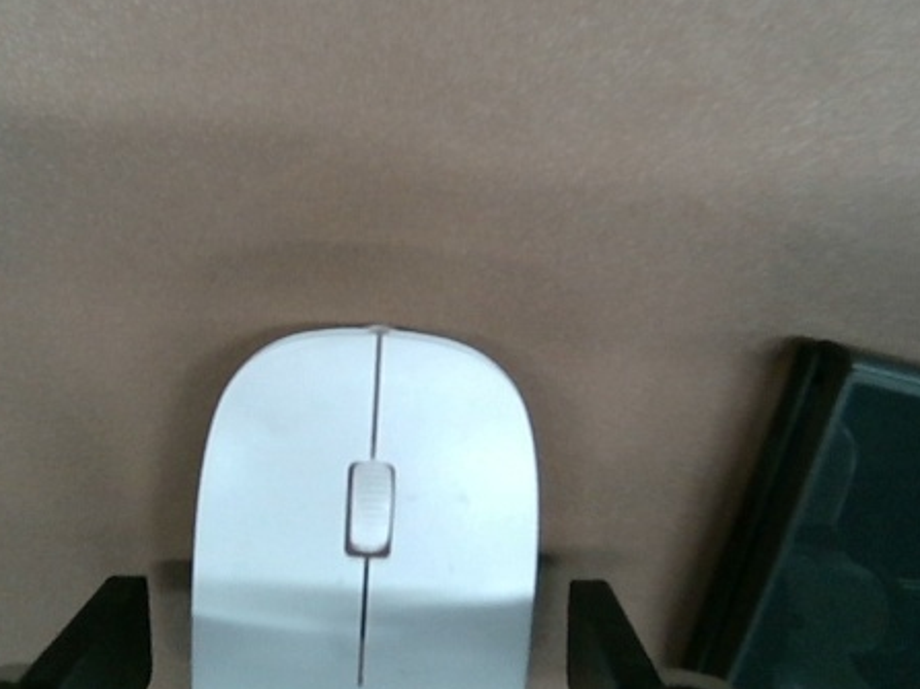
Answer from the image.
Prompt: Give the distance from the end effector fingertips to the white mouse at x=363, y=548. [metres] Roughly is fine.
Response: 0.05 m.

